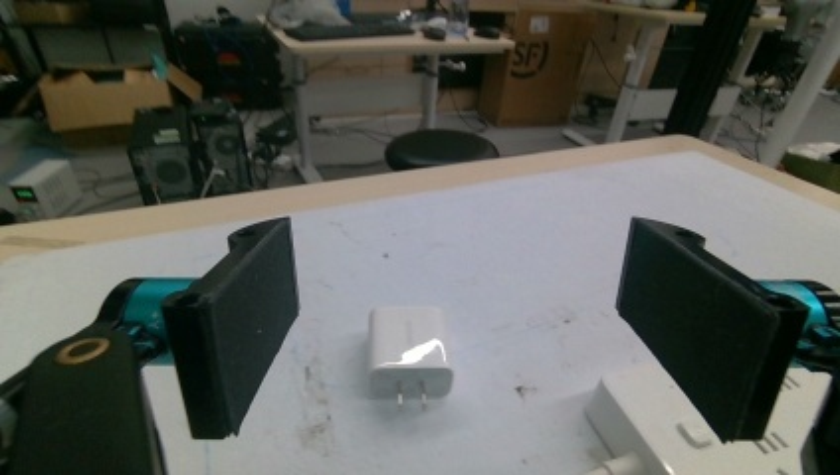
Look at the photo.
Q: If the charger at pixel 409,371 were turned to face the power strip at pixel 646,420, would it be facing to the left or right in the photo?
A) left
B) right
A: B) right
Q: Were this image turned on its side clockwise, would the charger at pixel 409,371 be shown above or below the power strip at pixel 646,420?
A) below
B) above
A: B) above
